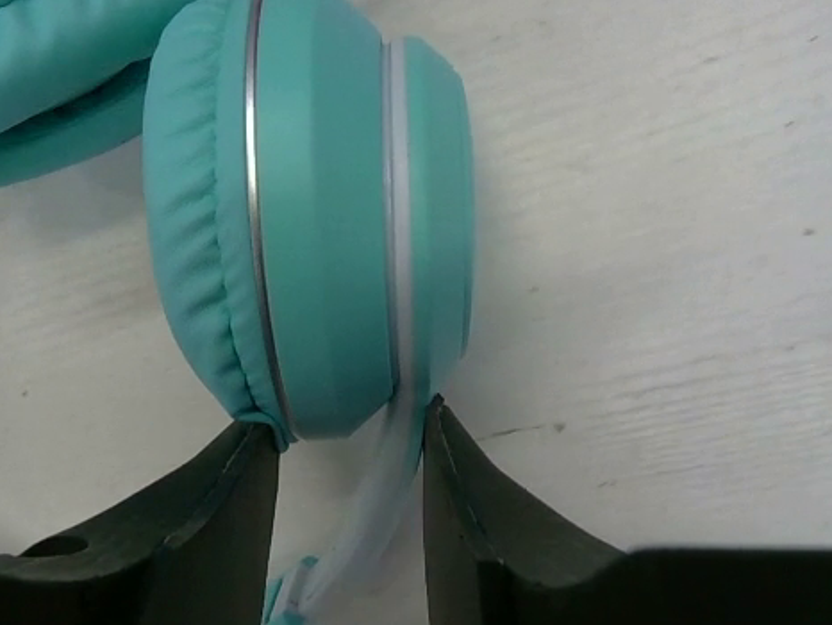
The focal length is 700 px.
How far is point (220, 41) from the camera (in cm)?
11.3
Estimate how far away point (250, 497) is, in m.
0.11
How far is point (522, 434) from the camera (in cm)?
17.7
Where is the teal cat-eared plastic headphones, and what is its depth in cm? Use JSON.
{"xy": [2, 45], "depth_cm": 11.9}
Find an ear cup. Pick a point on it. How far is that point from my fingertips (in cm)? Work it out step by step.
Where the fingertips would meet: at (353, 424), depth ≈ 14.9 cm
Ear cup: at (193, 104), depth ≈ 11.0 cm
Forward = object depth - fingertip depth = 11.0 - 14.9 = -3.9 cm
Right of the fingertips ≈ -2.3 cm
Down from the fingertips ≈ -5.5 cm
Distance = √(forward² + right² + down²) = √((-3.9)² + (-2.3)² + (-5.5)²) = 7.1 cm
